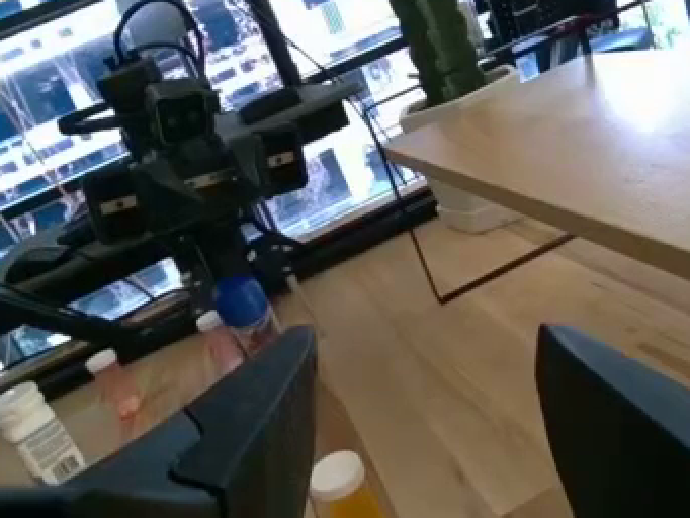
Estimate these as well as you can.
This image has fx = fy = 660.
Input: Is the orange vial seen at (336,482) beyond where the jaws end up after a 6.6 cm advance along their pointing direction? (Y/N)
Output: Y
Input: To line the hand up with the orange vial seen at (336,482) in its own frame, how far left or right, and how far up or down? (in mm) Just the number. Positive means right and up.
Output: [-28, -158]
